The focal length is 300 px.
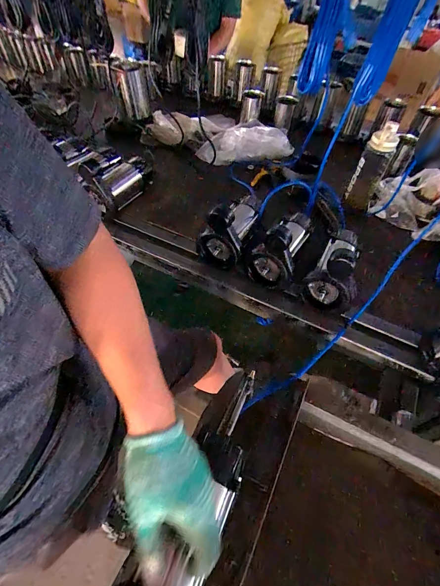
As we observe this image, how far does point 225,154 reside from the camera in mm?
1129

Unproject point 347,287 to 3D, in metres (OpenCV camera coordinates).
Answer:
(0.267, -0.011, 0.632)

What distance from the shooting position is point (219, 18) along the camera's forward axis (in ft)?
4.670

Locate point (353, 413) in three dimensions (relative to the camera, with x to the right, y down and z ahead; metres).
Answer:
(0.253, 0.229, 0.575)

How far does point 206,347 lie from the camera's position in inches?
31.40

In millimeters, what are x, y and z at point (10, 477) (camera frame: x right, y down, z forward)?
(-205, 180, 296)

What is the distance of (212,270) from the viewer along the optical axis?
774 millimetres

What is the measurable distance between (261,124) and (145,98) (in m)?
0.445

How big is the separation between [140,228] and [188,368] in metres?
0.419

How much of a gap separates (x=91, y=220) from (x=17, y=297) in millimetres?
125

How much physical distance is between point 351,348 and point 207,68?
132.1 cm

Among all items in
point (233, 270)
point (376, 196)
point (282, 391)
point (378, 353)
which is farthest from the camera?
point (376, 196)

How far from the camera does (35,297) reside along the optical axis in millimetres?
280

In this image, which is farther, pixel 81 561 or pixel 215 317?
pixel 81 561

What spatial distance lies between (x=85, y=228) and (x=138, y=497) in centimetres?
28.3

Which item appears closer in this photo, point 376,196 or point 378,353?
point 378,353

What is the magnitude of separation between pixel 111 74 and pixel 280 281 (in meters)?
0.972

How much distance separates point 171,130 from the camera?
1.130m

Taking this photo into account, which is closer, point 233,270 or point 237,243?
point 237,243

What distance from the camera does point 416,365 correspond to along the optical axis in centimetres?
63.1

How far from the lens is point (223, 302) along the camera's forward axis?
784mm

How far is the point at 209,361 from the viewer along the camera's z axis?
2.590ft

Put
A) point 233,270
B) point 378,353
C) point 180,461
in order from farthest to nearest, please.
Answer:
point 233,270 → point 378,353 → point 180,461
